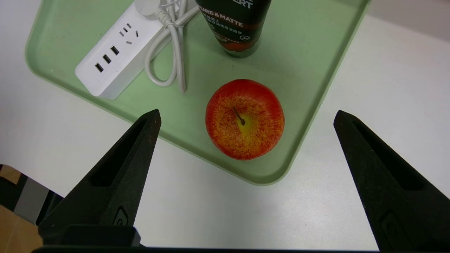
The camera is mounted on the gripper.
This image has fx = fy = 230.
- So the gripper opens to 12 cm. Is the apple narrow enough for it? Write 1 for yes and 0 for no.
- 1
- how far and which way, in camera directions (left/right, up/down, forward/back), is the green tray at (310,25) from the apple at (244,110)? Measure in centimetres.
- Right 7.9 cm, up 10.0 cm, forward 5.3 cm.
